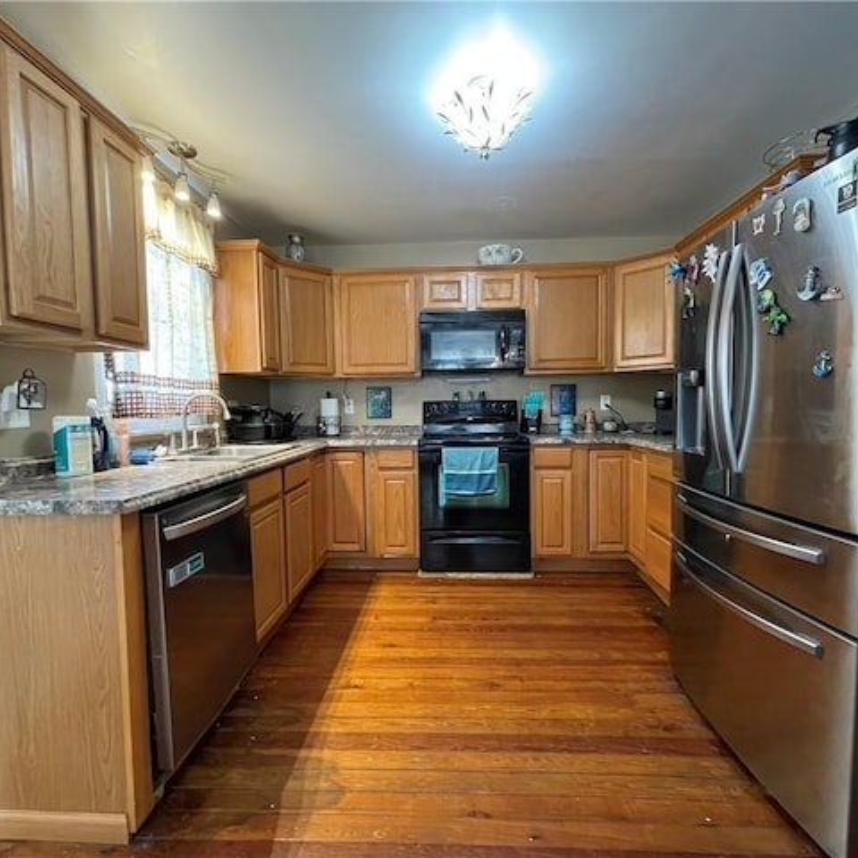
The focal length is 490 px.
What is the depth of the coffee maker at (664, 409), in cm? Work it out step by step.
Edges: (663, 389), (665, 434)
Real size ≈ 32.6 cm
Size in the image = √((665 − 663)² + (434 − 389)²) = 45 px
Distance = focal length × real size / size in the image = 490 × 32.6 / 45 = 355.0 cm
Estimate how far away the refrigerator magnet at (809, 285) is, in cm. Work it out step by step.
Edges: (811, 265), (811, 301)
Real size ≈ 8.9 cm
Size in the image = 301 − 265 = 36 px
Distance = focal length × real size / size in the image = 490 × 8.9 / 36 = 121.1 cm
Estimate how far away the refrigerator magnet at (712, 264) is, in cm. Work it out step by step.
Edges: (714, 244), (707, 278)
Real size ≈ 12.0 cm
Size in the image = √((714 − 707)² + (278 − 244)²) = 35 px
Distance = focal length × real size / size in the image = 490 × 12.0 / 35 = 168.0 cm
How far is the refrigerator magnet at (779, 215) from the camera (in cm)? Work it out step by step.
Edges: (780, 199), (775, 235)
Real size ≈ 9.9 cm
Size in the image = √((780 − 775)² + (235 − 199)²) = 36 px
Distance = focal length × real size / size in the image = 490 × 9.9 / 36 = 134.8 cm
